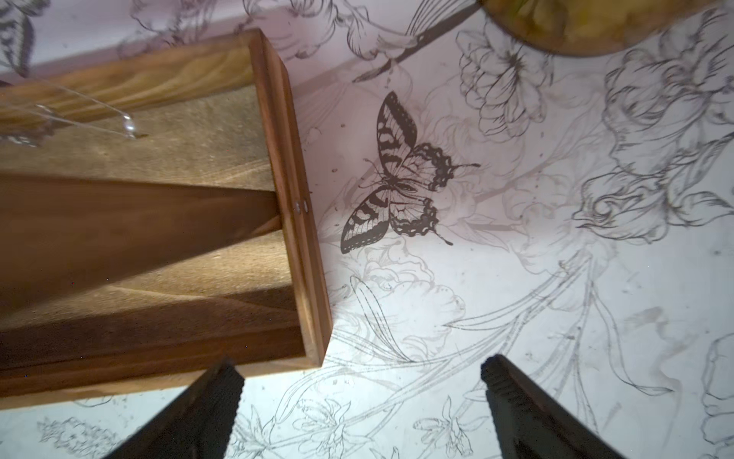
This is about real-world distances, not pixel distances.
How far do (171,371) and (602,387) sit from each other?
248 millimetres

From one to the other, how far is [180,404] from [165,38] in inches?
7.28

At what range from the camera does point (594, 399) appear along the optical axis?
0.518 ft

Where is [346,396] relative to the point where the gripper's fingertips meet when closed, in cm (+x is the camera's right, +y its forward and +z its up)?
(-0.9, 7.2, -5.3)

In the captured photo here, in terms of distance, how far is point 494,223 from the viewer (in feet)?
0.502

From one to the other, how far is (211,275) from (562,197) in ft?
0.708

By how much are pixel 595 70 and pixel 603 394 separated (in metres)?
0.178

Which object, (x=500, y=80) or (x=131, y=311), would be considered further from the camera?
(x=131, y=311)

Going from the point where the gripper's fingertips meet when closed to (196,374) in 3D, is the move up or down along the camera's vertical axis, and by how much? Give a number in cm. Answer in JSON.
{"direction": "down", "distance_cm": 2.0}

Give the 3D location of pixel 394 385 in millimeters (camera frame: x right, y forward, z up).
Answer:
(22, 165, -95)

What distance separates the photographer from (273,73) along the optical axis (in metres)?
0.124

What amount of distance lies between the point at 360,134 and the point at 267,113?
5.5 centimetres

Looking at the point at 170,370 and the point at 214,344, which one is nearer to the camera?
the point at 170,370

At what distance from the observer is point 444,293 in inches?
6.22

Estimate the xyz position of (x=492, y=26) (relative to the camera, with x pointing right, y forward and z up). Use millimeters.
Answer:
(74, 144, 104)

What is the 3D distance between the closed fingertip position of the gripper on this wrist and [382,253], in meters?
0.073

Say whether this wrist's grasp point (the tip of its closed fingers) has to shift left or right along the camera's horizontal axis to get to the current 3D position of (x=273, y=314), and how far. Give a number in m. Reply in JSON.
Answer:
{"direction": "left", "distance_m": 0.055}

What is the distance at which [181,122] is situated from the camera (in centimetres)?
15.6

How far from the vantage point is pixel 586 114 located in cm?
14.5

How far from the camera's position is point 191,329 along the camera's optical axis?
16.6 cm

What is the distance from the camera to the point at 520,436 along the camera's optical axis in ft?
0.257

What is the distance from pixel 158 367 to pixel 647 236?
0.933 ft

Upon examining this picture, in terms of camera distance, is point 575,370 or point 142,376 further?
point 575,370

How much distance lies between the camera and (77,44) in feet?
0.518

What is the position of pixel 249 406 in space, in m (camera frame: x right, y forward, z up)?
(-0.074, 0.172, -0.113)
